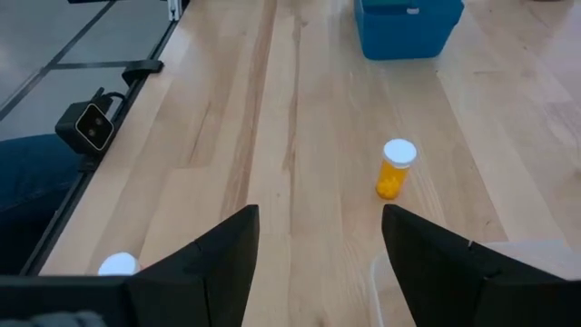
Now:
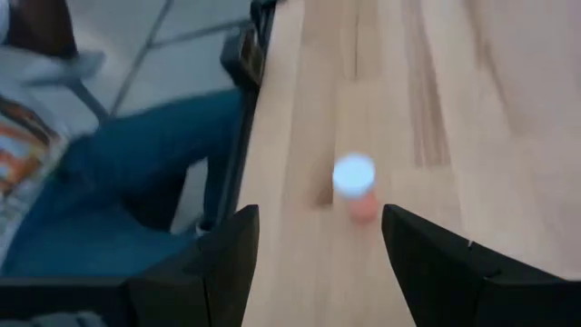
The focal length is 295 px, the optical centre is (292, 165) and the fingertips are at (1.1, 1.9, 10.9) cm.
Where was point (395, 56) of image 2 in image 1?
[226, 150]
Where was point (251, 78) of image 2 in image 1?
[91, 148]
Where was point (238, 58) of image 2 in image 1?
[74, 130]
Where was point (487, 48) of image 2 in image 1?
[294, 156]
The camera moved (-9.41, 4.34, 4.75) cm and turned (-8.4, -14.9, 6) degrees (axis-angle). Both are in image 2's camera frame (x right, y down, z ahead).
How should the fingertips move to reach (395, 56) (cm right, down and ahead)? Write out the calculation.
Match in image 1: (226, 150)
Lens distortion: small
With the camera's turn undone = (226, 150) rotated by (8.4, 14.9, -6) degrees = (300, 110)
Shift in x = 300 − 395 = -95 px
Pixels from centre = 300 − 292 = 8 px
Depth = (focal length × move right − pixels from centre × move ahead) / shift = (295 × (-9.41) − 8 × 4.75) / (-95) = (-2775.95 − 38) / (-95) = -2813.95 / (-95) = 29.6 cm
Right of the camera = (x − centre x) × depth / focal length = (395 − 292) × 29.6 / 295 = 10.3 cm
Down from the camera = (y − centre y) × depth / focal length = (56 − 165) × 29.6 / 295 = -10.9 cm
From the fingertips = (right, down, depth) − fingertips = (10.3, -10.9, 29.6) − (1.1, 1.9, 10.9) = (9.2, -12.8, 18.7) cm
Would closing now pinch that exact spot? no
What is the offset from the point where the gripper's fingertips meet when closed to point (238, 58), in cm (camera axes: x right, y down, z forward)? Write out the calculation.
Match in image 1: (74, 130)
Lens distortion: small
With the camera's turn undone = (74, 130) rotated by (8.4, 14.9, -6) degrees = (168, 110)
Shift in x = 168 − 238 = -70 px
Pixels from centre = 168 − 292 = -124 px
Depth = (focal length × move right − pixels from centre × move ahead) / shift = (295 × (-9.41) − (-124) × 4.75) / (-70) = (-2775.95 − (-589)) / (-70) = -2186.95 / (-70) = 31.2 cm
Right of the camera = (x − centre x) × depth / focal length = (238 − 292) × 31.2 / 295 = -5.7 cm
Down from the camera = (y − centre y) × depth / focal length = (58 − 165) × 31.2 / 295 = -11.3 cm
From the fingertips = (right, down, depth) − fingertips = (-5.7, -11.3, 31.2) − (1.1, 1.9, 10.9) = (-6.8, -13.2, 20.3) cm
Would closing now pinch that exact spot? no
